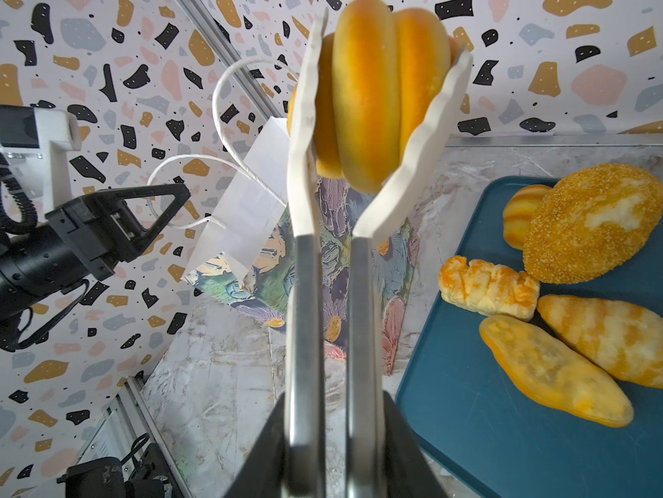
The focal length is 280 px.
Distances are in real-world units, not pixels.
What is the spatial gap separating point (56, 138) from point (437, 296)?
444mm

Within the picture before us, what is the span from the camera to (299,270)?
0.277 ft

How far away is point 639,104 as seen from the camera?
37.4 centimetres

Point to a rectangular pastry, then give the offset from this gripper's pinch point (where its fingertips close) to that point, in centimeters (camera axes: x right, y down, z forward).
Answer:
(485,287), offset (18.5, -0.7, 23.8)

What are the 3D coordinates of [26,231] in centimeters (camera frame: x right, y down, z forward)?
(-27.2, -1.5, 25.2)

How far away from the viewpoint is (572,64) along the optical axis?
0.378 metres

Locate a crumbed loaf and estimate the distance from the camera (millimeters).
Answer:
(594, 224), 280 millimeters

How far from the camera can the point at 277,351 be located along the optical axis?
50.3 centimetres

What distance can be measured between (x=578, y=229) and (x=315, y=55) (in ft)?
1.062

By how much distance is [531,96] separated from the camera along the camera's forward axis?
43.6 cm

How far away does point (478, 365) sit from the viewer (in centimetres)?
33.5

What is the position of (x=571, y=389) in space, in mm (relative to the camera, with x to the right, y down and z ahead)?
(225, 123, 259)

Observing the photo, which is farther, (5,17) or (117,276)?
(117,276)

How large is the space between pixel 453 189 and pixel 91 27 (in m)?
0.729

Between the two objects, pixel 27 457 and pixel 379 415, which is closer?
pixel 379 415

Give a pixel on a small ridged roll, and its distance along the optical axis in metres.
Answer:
(519, 211), 0.359 metres

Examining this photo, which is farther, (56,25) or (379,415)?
(56,25)

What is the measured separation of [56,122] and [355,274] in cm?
31.2

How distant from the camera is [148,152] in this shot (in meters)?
0.633

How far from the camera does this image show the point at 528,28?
37.1cm
